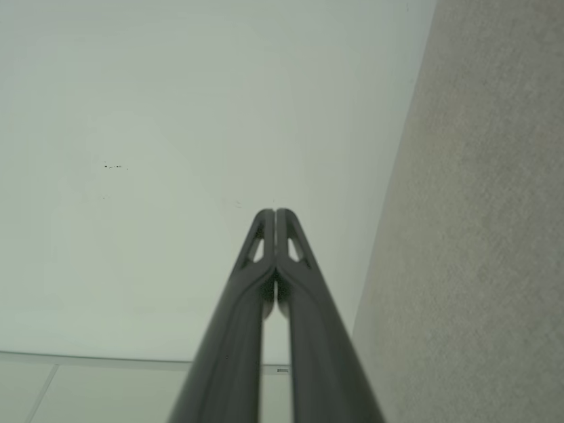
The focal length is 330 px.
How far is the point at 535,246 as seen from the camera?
16.8 centimetres

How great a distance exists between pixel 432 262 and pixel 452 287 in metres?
0.033

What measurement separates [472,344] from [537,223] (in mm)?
98

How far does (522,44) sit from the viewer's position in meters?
0.170

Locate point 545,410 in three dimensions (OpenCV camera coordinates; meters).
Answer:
(0.131, 0.099, 0.165)

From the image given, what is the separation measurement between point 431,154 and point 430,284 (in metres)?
0.106

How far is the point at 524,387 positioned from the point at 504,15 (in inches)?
8.13

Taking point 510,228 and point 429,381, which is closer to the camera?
point 510,228

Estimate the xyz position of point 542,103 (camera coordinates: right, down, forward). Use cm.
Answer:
(12.7, -5.3, 15.9)

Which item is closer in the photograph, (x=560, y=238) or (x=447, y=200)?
(x=560, y=238)

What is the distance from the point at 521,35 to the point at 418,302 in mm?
217

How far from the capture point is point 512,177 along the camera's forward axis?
181 millimetres

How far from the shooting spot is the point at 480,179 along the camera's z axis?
208mm

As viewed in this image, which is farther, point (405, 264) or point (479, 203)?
point (405, 264)

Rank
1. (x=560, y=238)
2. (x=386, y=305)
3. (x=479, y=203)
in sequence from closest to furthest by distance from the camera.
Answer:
1. (x=560, y=238)
2. (x=479, y=203)
3. (x=386, y=305)

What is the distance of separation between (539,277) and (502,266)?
25 millimetres

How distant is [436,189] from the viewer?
0.266 meters

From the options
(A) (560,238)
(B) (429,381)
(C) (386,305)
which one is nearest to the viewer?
(A) (560,238)

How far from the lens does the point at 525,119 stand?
0.171 m

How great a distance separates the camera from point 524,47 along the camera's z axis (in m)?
0.169

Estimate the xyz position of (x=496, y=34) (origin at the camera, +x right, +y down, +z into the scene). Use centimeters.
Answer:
(12.6, -10.4, 19.0)

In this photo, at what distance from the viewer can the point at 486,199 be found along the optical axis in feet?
0.668

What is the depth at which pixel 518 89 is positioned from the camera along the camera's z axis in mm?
175
